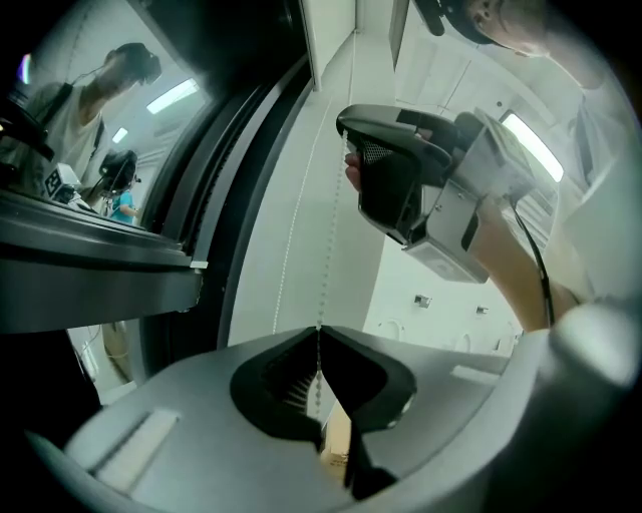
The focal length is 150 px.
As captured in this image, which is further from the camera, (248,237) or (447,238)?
(248,237)

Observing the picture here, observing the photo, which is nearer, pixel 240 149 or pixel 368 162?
pixel 368 162

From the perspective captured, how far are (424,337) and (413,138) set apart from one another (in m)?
2.47

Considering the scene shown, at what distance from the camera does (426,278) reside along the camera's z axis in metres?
1.78

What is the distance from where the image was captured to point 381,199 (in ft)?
0.46

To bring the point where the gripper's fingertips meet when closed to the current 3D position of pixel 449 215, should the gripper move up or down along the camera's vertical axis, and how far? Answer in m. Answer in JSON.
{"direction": "up", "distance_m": 0.081}

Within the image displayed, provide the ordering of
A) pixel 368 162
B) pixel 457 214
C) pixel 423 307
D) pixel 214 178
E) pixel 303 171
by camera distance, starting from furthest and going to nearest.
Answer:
pixel 423 307 → pixel 303 171 → pixel 214 178 → pixel 368 162 → pixel 457 214

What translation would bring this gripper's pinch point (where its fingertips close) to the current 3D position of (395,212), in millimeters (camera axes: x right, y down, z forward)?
(66, -94, 23)

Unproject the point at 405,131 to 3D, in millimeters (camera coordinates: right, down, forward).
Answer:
(68, -97, 90)

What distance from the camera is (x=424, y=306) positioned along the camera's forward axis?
1701 millimetres

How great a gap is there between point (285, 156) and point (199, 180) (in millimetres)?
167

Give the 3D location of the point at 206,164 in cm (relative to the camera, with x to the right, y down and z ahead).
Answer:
(-18.4, -14.8, 19.2)

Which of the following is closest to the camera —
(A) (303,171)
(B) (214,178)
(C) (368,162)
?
(C) (368,162)

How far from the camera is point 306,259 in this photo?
24.3 centimetres

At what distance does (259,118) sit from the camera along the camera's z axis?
0.22 m

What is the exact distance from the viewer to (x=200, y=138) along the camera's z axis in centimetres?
20.4

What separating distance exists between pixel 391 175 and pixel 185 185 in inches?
11.90

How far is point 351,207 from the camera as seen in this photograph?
0.25m

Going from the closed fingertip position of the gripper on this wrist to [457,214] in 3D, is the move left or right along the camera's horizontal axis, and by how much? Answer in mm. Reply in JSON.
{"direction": "right", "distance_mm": 92}

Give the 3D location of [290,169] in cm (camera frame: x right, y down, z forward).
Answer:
(-5.4, -16.3, 26.4)

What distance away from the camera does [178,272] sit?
17.7 centimetres

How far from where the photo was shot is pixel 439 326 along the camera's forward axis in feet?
5.57

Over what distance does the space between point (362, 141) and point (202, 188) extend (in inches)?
9.33

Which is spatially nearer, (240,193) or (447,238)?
(447,238)

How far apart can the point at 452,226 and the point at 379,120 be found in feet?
0.34

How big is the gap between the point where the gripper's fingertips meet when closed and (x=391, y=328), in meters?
2.08
